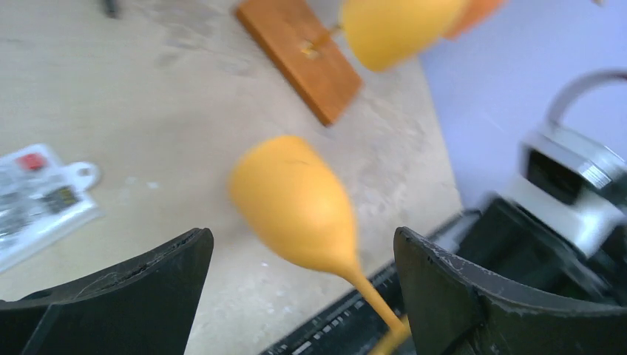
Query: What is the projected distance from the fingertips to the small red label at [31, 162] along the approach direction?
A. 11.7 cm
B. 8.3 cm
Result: A
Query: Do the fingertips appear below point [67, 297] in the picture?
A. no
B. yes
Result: A
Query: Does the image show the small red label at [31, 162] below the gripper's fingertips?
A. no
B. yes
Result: A
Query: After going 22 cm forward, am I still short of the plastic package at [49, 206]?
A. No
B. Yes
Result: A
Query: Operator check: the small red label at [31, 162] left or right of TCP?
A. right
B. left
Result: B
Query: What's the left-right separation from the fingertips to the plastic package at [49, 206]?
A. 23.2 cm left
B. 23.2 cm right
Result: A
